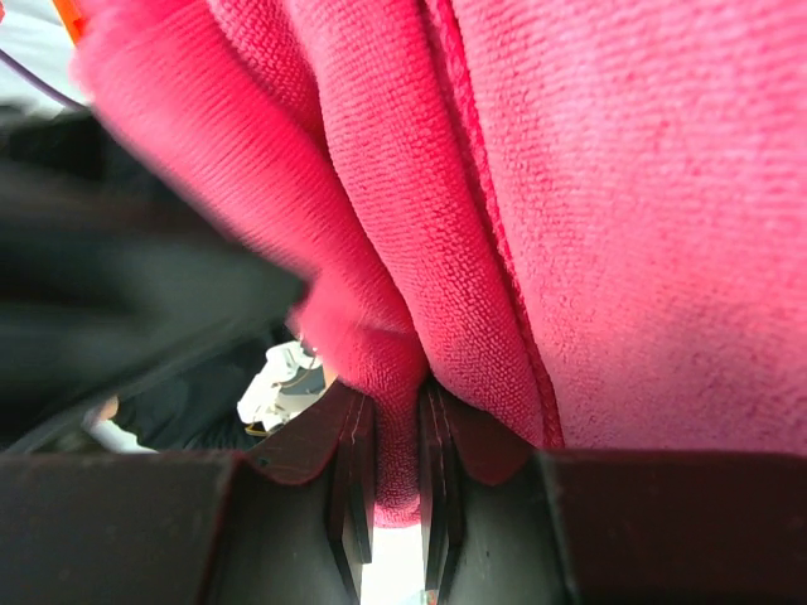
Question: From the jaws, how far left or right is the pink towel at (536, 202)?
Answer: 0.026 m right.

